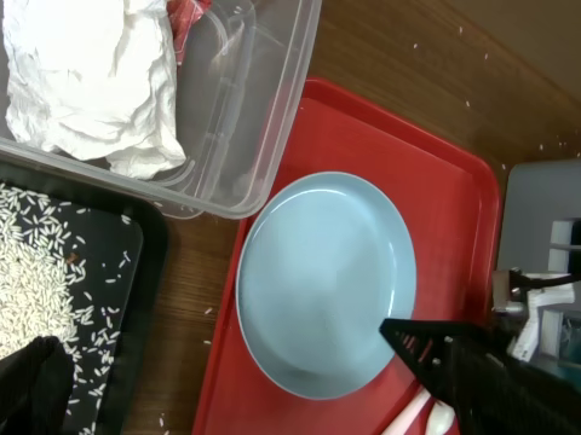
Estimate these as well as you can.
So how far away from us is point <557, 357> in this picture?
I'd estimate 16.2in.
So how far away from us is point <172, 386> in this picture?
I'd estimate 11.1in.
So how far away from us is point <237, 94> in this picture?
I'd estimate 11.9in.
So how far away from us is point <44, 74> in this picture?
I'd estimate 8.5in.
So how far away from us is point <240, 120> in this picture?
I'd estimate 11.7in.
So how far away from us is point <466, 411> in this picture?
I'd estimate 3.5in.
